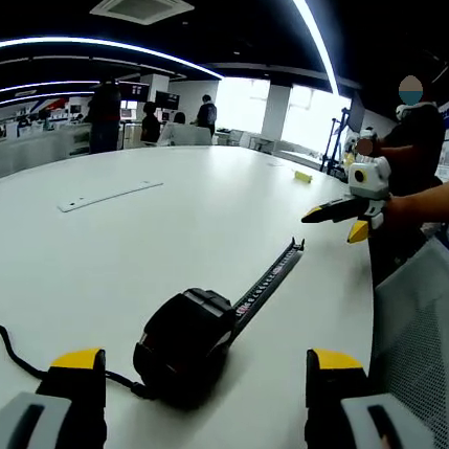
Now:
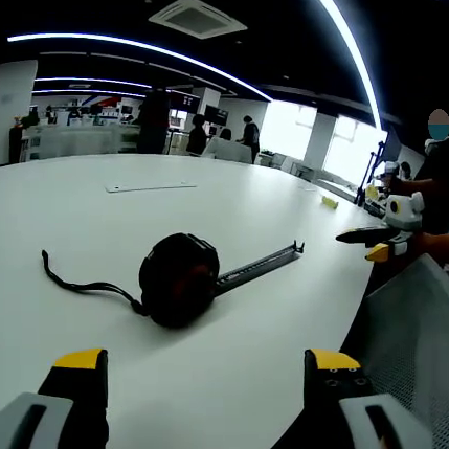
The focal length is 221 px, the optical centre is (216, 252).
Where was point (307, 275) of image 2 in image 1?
[315, 279]
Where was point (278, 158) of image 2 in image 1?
[236, 134]
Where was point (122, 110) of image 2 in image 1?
[71, 110]
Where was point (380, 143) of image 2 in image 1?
[343, 110]
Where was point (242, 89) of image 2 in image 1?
[191, 70]
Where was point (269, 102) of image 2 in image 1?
[220, 80]
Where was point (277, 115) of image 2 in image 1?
[230, 92]
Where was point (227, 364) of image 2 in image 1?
[270, 429]
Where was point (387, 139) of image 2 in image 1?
[352, 106]
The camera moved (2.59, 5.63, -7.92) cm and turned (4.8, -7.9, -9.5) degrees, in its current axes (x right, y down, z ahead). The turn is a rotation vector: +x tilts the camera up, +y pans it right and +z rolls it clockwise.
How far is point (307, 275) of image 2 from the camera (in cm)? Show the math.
In image 1: (315, 279)
Lens distortion: too large to triangulate
Depth by eye ≈ 37.7 cm
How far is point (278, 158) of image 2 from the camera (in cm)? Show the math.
In image 1: (236, 134)
Lens distortion: too large to triangulate
Depth by eye ≈ 537.5 cm
